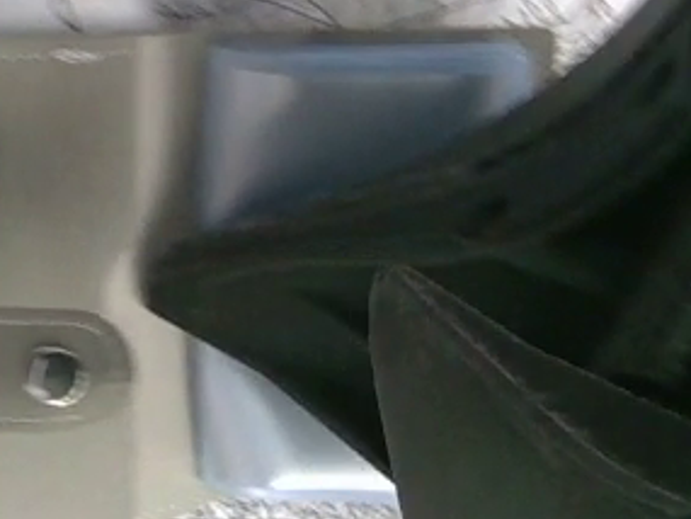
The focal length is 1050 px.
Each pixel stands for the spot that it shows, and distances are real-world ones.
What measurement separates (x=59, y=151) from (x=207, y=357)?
57mm

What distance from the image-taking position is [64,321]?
0.20 metres

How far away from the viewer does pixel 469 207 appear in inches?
6.55

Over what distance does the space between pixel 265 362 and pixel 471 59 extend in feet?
0.24

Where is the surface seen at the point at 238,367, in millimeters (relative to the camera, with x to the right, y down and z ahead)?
(-23, 23, 224)

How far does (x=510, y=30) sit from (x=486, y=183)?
0.10 m

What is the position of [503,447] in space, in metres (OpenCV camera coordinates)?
(0.014, 0.017, 0.104)

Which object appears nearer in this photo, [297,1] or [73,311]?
[73,311]

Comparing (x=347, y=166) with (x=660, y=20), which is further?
(x=347, y=166)

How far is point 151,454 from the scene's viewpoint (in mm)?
226

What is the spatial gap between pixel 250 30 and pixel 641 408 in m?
0.14

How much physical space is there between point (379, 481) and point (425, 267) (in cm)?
8.0

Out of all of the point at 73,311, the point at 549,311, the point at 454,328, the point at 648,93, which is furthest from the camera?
the point at 73,311

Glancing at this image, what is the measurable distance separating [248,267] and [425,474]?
0.235ft

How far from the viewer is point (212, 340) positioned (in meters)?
0.21

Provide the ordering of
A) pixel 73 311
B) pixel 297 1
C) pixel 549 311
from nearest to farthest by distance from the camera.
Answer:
1. pixel 549 311
2. pixel 73 311
3. pixel 297 1

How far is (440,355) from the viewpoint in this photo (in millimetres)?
123

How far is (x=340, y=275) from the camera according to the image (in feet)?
0.60

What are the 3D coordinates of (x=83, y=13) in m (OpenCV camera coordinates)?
(-0.051, -0.047, 0.194)

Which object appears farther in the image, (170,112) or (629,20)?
(170,112)

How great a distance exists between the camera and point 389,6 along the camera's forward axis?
23.8 centimetres

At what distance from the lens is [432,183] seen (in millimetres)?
177

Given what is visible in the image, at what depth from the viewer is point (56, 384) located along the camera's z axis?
20.3 centimetres
